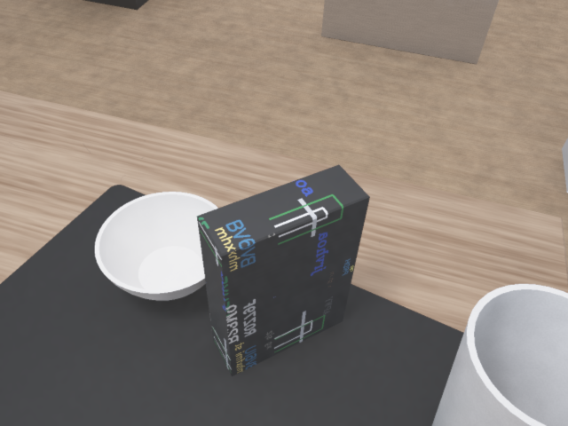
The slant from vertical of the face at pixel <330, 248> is 0°.
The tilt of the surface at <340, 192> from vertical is 90°.
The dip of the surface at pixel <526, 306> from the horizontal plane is 84°.
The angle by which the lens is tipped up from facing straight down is 44°.
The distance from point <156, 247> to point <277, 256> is 0.15 m.
